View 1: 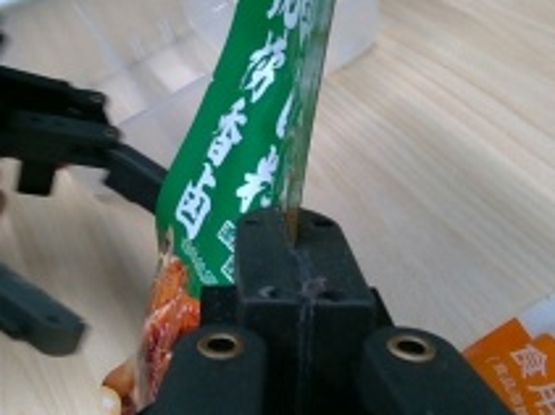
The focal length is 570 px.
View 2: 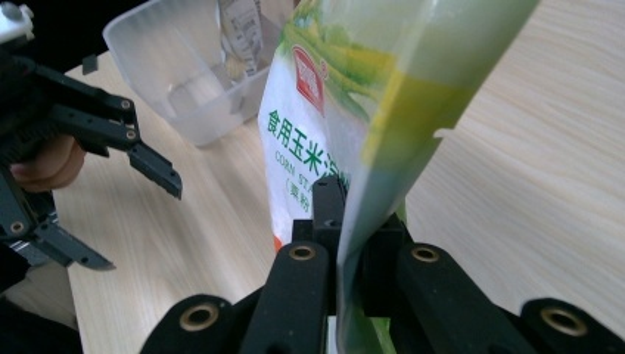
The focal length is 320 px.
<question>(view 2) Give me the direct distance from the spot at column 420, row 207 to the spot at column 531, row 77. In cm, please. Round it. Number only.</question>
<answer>18</answer>
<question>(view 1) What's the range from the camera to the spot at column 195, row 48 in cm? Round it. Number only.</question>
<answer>42</answer>
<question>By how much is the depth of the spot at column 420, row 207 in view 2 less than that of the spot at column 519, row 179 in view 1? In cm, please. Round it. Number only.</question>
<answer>5</answer>
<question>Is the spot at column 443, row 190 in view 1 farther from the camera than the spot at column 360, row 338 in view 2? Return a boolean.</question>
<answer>true</answer>
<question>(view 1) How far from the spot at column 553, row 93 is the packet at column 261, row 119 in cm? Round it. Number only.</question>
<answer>24</answer>
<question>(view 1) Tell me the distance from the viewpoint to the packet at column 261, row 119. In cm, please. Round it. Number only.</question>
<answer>14</answer>
